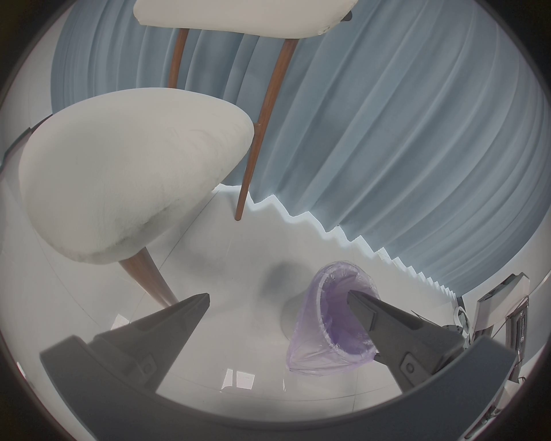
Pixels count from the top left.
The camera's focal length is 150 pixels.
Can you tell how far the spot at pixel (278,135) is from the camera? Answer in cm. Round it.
I'd say 46 cm.
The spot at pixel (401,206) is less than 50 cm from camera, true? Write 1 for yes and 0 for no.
0
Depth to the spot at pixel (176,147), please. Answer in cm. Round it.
It's roughly 9 cm from the lens.
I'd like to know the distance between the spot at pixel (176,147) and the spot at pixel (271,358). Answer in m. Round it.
Close to 0.53 m.
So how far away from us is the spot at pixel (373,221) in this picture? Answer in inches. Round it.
The depth is 26 in.
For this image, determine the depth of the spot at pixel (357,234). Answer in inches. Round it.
Roughly 29 in.
